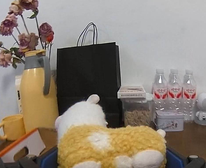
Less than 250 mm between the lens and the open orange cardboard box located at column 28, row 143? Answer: no
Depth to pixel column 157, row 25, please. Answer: Somewhere near 654 mm.
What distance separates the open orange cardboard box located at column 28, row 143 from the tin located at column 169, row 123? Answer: That's roughly 470 mm.
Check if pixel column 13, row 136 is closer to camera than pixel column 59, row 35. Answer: yes
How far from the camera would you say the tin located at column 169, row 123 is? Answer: That's 543 mm.
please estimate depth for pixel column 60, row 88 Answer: I'd say 658 mm.
